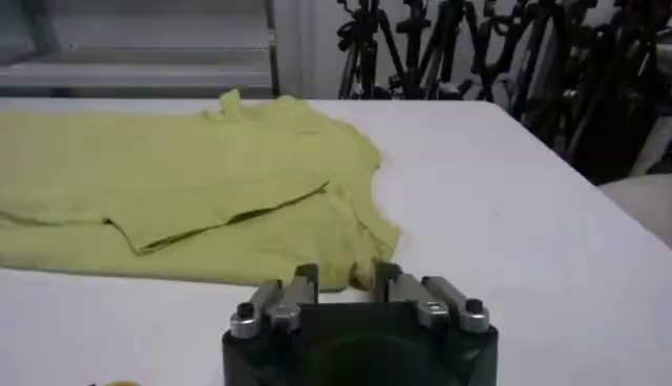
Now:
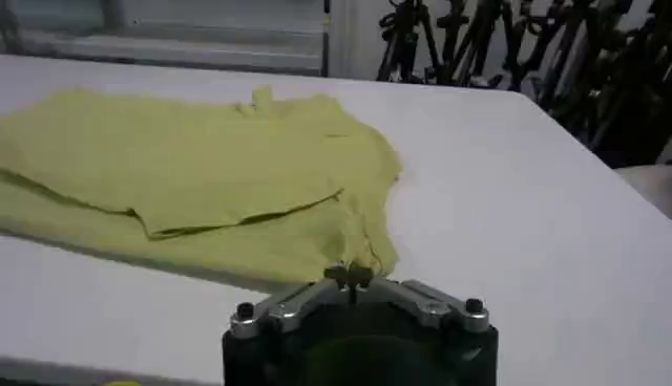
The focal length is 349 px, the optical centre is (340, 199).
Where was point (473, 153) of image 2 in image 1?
[434, 192]
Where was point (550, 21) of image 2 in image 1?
[516, 20]
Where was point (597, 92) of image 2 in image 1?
[572, 92]
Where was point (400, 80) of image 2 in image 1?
[363, 92]
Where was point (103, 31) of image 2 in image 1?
[35, 59]
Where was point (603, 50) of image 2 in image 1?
[573, 48]
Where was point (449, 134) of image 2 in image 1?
[405, 165]
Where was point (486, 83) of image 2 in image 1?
[456, 89]
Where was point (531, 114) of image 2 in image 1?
[505, 129]
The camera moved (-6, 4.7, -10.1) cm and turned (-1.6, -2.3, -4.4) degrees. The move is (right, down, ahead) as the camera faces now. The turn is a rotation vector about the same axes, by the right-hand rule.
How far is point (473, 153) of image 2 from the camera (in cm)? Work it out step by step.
Same point in image 1: (434, 192)
Lens distortion: small
Without the rotation = (434, 192) rotated by (1.6, 2.3, 4.4) degrees = (450, 190)
Shift in y = 190 - 153 = 37 px
Pixels from centre = 190 - 199 = -9 px
Depth = (focal length * move down - pixels from centre * move ahead) / shift = (349 * 4.7 - (-9) * (-10.1)) / 37 = (1640.3 - 90.9) / 37 = 1549.4 / 37 = 41.9 cm
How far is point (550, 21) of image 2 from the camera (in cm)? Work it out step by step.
Same point in image 1: (516, 20)
Lens distortion: small
Without the rotation = (516, 20) rotated by (1.6, 2.3, 4.4) degrees = (551, 19)
Shift in y = 19 - 21 = -2 px, too small to triangulate
Depth by eye: about 118.0 cm
